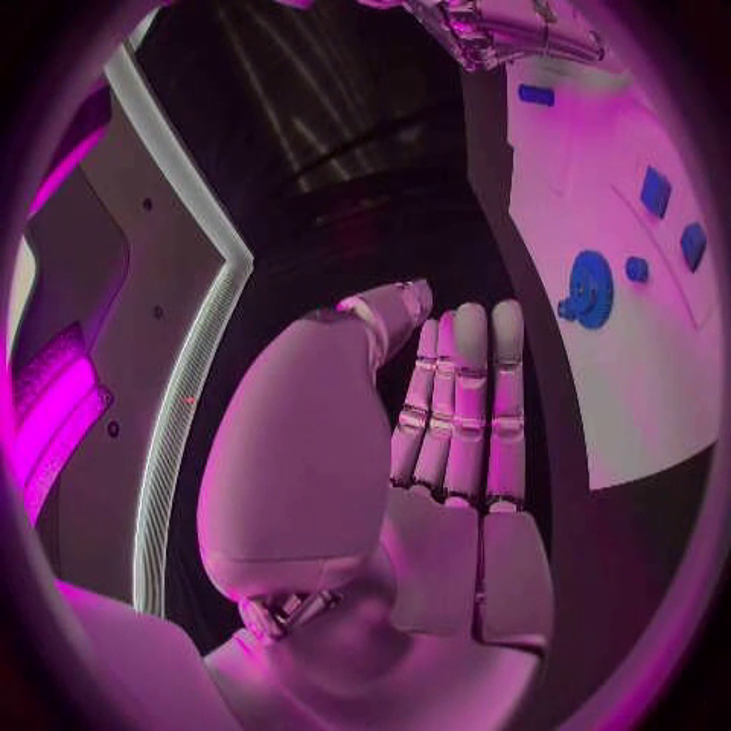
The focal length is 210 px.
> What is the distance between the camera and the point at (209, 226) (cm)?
Roughly 100.1 centimetres.
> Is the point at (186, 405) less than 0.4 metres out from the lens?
No
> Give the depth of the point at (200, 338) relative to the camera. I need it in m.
It's 0.983 metres away.
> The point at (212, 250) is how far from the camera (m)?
It's roughly 1.072 metres from the lens.
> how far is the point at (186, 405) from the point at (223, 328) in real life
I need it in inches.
Roughly 17.6 inches.
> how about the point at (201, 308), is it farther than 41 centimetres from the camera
Yes
